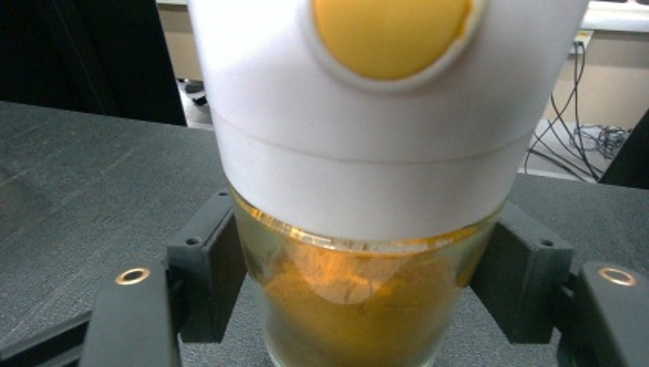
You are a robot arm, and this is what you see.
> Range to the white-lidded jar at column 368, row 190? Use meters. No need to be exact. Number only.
0.05
